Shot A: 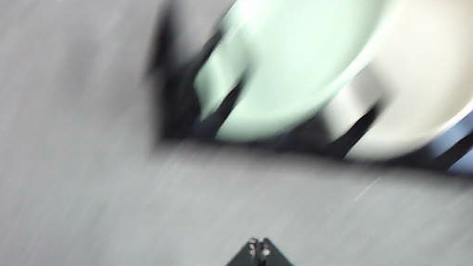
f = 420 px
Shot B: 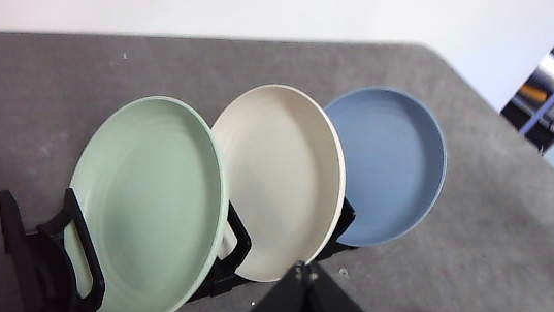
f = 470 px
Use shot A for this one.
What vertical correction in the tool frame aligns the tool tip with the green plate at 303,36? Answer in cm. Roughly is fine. up by 5cm
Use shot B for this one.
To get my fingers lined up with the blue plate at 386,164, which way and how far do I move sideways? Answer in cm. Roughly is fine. right by 10cm
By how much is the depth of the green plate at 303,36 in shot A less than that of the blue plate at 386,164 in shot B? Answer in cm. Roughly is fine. 19cm
